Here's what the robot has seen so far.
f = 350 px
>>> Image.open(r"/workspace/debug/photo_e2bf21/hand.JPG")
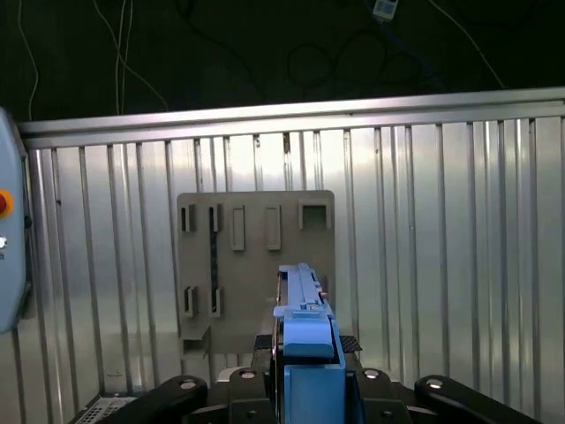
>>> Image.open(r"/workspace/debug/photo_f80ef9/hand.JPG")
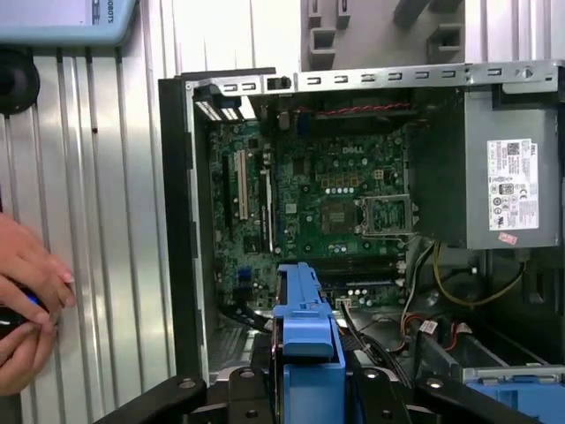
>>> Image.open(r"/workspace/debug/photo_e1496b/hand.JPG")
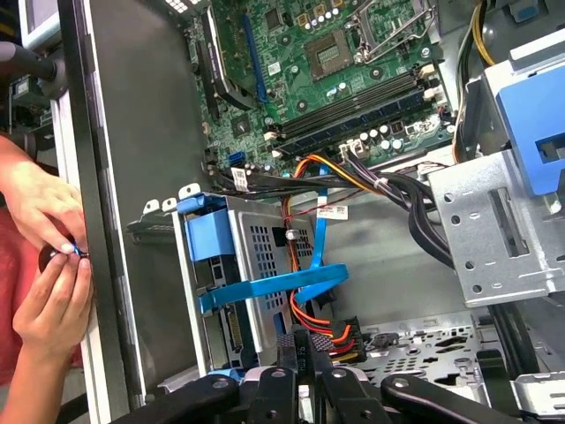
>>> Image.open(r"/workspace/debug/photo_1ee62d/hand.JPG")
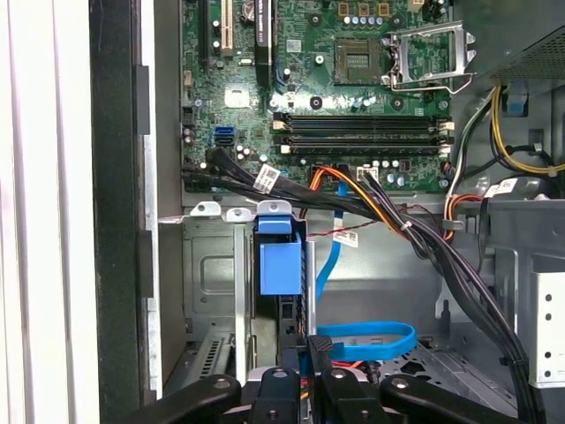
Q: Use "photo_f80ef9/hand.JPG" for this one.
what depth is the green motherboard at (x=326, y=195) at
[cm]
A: The distance between the lens and the green motherboard at (x=326, y=195) is 44.7 centimetres.
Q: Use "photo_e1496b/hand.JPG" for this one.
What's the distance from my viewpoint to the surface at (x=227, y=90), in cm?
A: The surface at (x=227, y=90) sits 31.2 centimetres from the camera.
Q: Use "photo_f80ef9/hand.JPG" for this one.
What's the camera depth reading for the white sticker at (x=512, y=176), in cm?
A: Along the camera's viewing axis, the white sticker at (x=512, y=176) is 30.0 centimetres out.
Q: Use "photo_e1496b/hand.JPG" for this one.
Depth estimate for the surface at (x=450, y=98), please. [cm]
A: Seen from the camera, the surface at (x=450, y=98) lies at a depth of 29.4 centimetres.
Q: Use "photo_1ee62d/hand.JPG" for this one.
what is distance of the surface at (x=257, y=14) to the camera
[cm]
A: The distance between the lens and the surface at (x=257, y=14) is 24.6 centimetres.
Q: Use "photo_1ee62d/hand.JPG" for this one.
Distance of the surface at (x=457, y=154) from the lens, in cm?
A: The surface at (x=457, y=154) is at a depth of 33.1 centimetres.
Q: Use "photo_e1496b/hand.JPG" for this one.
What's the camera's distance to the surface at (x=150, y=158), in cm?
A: Along the camera's viewing axis, the surface at (x=150, y=158) is 30.7 centimetres out.
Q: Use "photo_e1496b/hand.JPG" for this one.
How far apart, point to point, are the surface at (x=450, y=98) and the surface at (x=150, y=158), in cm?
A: The 3D distance between the surface at (x=450, y=98) and the surface at (x=150, y=158) comes to 26.3 centimetres.
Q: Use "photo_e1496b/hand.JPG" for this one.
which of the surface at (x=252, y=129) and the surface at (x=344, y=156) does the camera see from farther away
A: For the surface at (x=252, y=129) versus the surface at (x=344, y=156), the deeper object is the surface at (x=252, y=129).
